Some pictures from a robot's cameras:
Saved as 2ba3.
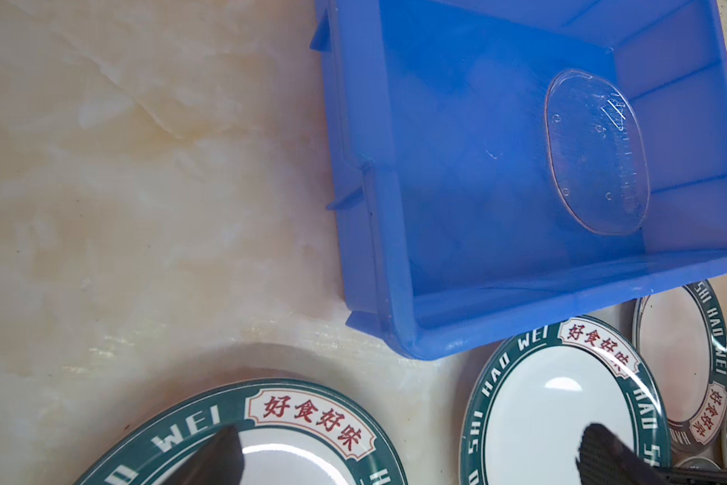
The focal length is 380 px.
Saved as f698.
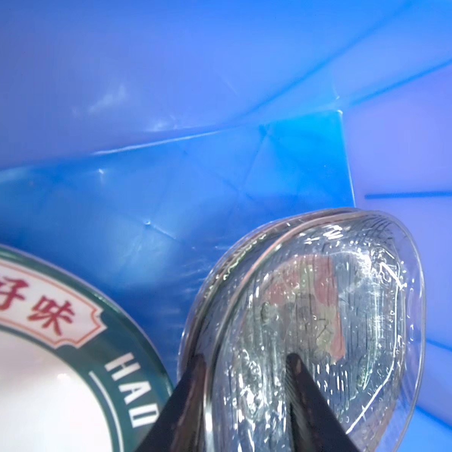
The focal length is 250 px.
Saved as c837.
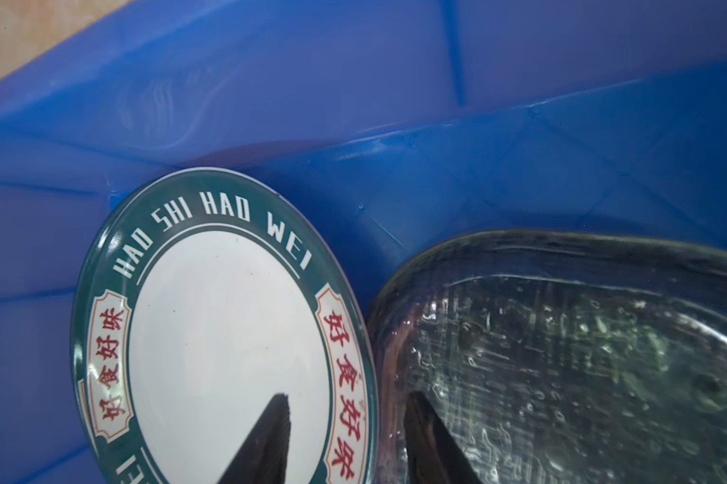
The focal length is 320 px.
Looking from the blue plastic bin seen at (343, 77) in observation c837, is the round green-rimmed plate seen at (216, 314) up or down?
down

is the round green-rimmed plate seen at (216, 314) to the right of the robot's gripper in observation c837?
no

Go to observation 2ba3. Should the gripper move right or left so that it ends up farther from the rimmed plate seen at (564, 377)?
left

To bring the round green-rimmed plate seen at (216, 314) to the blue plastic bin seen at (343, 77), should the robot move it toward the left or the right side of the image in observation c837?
right

